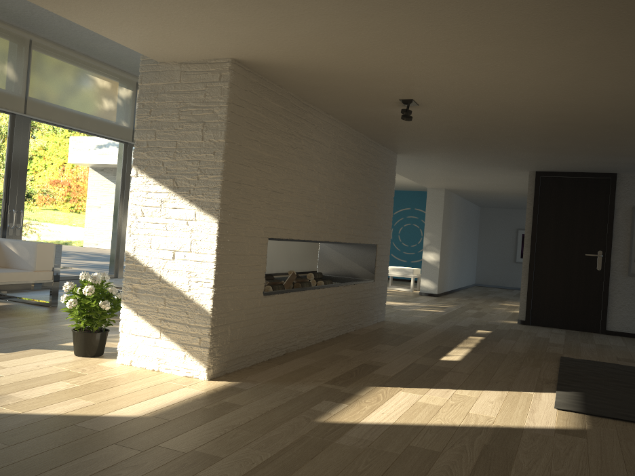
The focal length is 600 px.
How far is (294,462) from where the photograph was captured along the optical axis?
2431mm

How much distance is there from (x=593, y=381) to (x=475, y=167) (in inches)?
151

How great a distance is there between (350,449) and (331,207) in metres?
2.90

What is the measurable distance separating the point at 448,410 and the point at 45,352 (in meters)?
2.66

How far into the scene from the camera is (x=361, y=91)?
421 cm

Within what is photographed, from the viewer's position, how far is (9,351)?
3.99m

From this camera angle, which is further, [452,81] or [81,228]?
[81,228]

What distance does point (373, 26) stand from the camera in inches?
115

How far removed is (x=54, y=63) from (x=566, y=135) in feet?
19.5

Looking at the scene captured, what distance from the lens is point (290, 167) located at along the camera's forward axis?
4469 millimetres

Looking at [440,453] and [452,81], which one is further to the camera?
[452,81]

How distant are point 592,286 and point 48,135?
274 inches

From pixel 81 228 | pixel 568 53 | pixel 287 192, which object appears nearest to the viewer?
pixel 568 53

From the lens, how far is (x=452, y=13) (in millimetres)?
2676

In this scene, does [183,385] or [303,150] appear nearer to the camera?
[183,385]

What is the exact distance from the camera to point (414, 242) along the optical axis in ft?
47.6

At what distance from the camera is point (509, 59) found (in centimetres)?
326

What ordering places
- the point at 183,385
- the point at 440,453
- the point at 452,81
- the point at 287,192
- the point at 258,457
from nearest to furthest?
1. the point at 258,457
2. the point at 440,453
3. the point at 183,385
4. the point at 452,81
5. the point at 287,192

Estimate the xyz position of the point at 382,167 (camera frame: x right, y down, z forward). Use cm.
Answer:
(70, -77, 655)

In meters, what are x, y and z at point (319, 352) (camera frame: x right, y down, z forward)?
(0.02, 0.91, 4.80)

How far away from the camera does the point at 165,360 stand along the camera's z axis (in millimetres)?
3744

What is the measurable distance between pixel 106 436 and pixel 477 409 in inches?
79.8

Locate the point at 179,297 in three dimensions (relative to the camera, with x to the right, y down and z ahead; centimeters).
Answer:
(-85, 37, 371)
